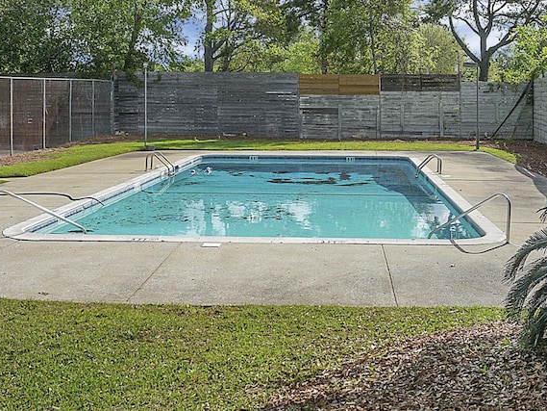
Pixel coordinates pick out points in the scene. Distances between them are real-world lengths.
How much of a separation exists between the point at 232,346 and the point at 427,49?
27.6 m

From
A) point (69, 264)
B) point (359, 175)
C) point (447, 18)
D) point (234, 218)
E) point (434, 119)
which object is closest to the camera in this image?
point (69, 264)

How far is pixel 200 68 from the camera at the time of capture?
32793mm

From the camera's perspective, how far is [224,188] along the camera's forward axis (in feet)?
43.7

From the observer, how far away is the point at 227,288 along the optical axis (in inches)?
210

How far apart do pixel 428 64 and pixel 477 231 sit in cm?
2017

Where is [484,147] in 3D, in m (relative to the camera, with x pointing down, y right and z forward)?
(-1.52, 5.53, 18.78)

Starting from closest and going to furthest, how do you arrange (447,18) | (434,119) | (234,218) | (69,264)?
1. (69,264)
2. (234,218)
3. (434,119)
4. (447,18)

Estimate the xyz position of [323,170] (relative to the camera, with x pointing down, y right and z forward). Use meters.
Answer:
(-0.76, 1.10, 15.75)

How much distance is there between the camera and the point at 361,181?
1417 cm

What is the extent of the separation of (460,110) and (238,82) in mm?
6970

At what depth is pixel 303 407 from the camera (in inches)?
125

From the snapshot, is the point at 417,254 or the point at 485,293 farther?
the point at 417,254

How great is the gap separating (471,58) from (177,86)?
13.7 m

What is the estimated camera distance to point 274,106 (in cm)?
2256

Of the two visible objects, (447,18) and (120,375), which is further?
(447,18)

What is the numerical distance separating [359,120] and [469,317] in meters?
18.2

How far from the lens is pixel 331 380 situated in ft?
11.5

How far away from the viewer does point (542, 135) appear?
19529 millimetres

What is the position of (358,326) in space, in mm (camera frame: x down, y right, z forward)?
(744, 520, 4386)

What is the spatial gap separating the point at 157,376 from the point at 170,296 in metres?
1.53

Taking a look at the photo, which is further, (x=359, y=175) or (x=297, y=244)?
(x=359, y=175)

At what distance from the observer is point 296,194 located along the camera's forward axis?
489 inches
